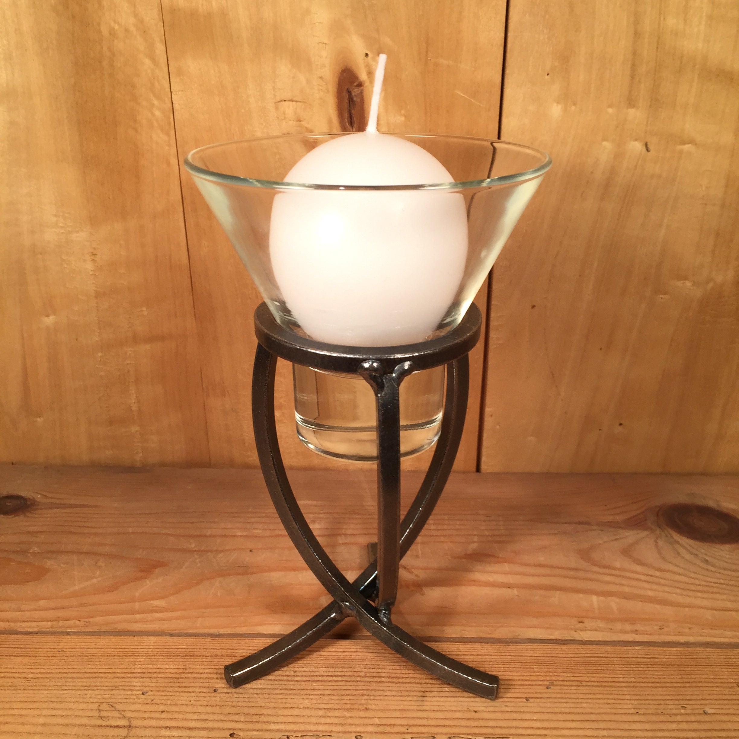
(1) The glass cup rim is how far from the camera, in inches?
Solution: 13.4 inches from the camera.
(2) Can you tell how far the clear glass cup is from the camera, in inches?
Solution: The depth is 14.1 inches.
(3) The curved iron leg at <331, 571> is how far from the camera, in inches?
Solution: Close to 17.8 inches.
